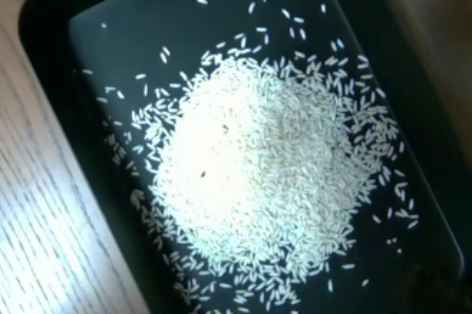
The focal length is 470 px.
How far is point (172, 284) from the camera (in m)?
0.286
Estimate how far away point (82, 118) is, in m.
0.283
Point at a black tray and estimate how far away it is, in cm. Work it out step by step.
Position in the image: (114, 10)
Opposite edges: (113, 233), (427, 80)
Apparent span = √((427 - 113)² + (233 - 80)²) = 349 px
True span ≈ 19.7 cm
Depth = focal length × true span / apparent span = 470 × 19.7 / 349 = 26.5 cm
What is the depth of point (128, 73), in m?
0.286
